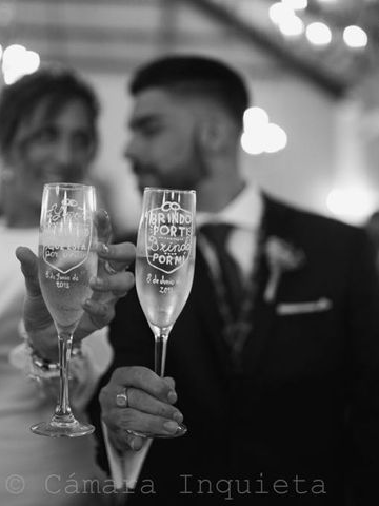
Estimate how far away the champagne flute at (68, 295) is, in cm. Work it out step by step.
Opposite edges: (70, 183), (62, 437)
Real size: about 33.9 cm
Size in pixels = sqrt((70 - 62)^2 + (437 - 183)^2) = 254 px
Focal length: about 760 px
Depth = focal length * real size / size in pixels = 760 * 33.9 / 254 = 101.4 cm
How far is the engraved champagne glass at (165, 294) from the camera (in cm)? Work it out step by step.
Opposite edges: (163, 188), (163, 377)
Real size: about 25.5 cm
Size in pixels = 377 - 188 = 189 px
Depth = focal length * real size / size in pixels = 760 * 25.5 / 189 = 102.5 cm
